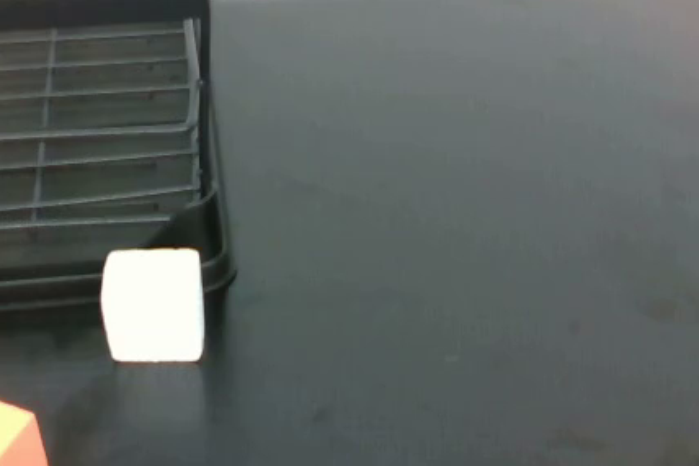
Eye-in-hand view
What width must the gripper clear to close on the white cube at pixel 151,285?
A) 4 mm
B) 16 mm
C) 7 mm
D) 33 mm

D) 33 mm

